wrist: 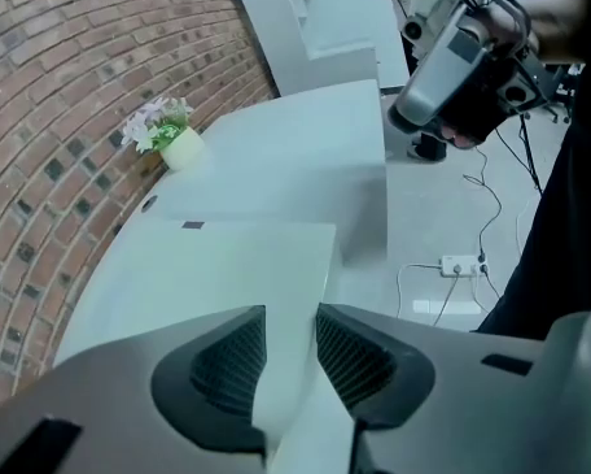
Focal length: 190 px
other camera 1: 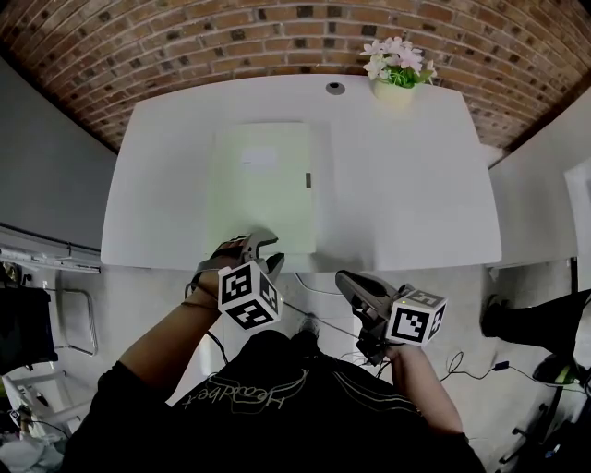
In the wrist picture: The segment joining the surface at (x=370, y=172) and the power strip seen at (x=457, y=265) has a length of 31.1 inches.
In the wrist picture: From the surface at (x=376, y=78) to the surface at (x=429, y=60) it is 41.9 inches.
